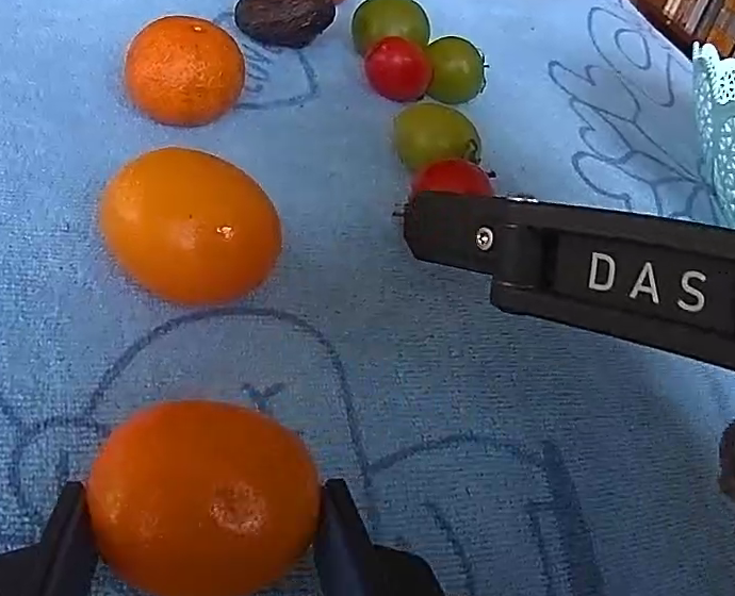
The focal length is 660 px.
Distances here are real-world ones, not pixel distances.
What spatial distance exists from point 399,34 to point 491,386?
0.164 metres

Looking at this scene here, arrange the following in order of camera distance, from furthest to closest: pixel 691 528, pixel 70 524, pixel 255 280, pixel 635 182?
pixel 635 182
pixel 691 528
pixel 255 280
pixel 70 524

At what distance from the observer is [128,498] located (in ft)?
0.321

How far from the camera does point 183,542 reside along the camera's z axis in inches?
3.82

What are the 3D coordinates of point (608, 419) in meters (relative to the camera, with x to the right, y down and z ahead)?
(0.077, 0.036, 0.194)

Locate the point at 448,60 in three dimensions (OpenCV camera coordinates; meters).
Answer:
(0.039, -0.101, 0.270)

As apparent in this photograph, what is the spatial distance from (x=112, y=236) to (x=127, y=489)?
6.9cm

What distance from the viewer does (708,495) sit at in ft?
0.626

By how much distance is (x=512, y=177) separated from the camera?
0.262 m

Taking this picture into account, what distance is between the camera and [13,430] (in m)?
0.122

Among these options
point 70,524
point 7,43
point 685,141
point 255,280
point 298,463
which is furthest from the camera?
point 685,141

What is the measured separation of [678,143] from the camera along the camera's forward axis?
363 mm

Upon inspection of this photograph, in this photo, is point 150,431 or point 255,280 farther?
point 255,280

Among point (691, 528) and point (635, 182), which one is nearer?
point (691, 528)

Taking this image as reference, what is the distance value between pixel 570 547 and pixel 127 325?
0.418ft

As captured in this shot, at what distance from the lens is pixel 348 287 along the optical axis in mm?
186

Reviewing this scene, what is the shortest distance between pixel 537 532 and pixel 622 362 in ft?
0.262

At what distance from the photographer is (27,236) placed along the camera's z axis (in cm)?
15.5

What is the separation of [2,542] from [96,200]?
10.1 cm

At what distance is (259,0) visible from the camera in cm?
25.6

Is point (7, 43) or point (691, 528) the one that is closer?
point (691, 528)

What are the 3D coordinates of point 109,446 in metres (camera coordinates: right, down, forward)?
(-0.045, 0.026, 0.106)

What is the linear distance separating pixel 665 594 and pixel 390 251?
0.435ft
